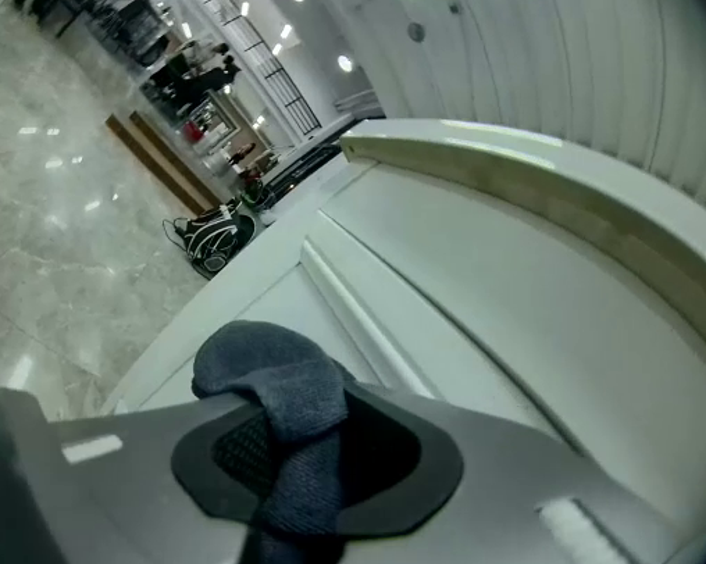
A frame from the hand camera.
As for pixel (154, 222) and the cloth at pixel (282, 438), the farther away is pixel (154, 222).
From the lens, pixel (286, 92) is about 454 cm away.
The distance of the cloth at pixel (282, 438) from pixel (475, 167) is about 19 cm.
In this image, the depth of pixel (446, 149) is roughly 14 cm.
The camera sees pixel (464, 374) at a depth of 9 cm.
